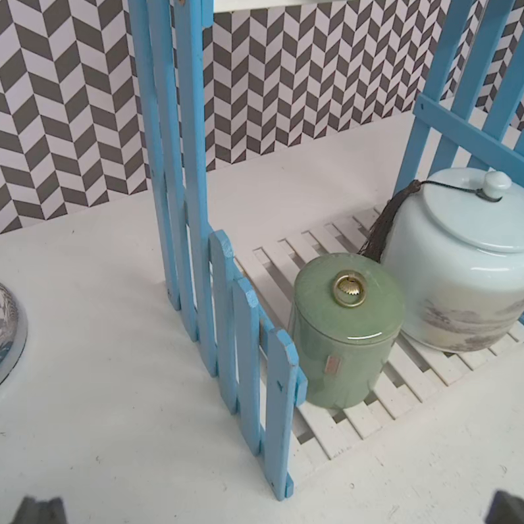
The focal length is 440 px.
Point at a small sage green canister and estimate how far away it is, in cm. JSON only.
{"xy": [350, 302], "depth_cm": 31.5}
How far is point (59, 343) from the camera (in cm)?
38.8
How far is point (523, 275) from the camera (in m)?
0.334
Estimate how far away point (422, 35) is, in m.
0.687
